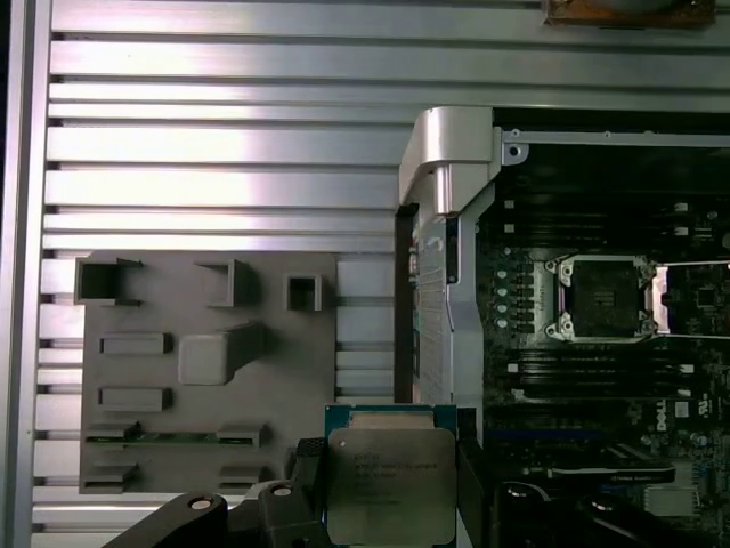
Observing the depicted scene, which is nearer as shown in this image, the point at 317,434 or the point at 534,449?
the point at 534,449

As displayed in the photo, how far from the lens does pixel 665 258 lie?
0.39 metres

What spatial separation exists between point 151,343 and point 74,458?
12.7cm

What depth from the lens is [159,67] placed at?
411mm

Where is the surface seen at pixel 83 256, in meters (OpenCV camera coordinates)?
(-0.251, -0.020, 0.404)

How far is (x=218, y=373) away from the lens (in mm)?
255

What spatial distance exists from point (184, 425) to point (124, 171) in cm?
23.2

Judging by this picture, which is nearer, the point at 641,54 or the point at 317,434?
the point at 317,434

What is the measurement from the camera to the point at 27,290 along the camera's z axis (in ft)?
1.31

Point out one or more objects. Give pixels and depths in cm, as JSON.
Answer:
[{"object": "thin square chip", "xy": [391, 480], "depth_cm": 14.8}, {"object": "square socket", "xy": [599, 297], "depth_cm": 38.6}]

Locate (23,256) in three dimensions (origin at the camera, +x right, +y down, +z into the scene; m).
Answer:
(-0.304, -0.020, 0.401)

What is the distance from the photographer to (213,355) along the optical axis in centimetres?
25.5

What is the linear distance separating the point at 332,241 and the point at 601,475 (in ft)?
0.90

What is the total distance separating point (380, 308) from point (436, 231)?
161 millimetres

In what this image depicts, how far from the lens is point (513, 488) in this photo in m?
0.11

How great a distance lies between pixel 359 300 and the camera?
40.5 cm

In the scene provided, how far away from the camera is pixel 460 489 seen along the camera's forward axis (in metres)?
0.14
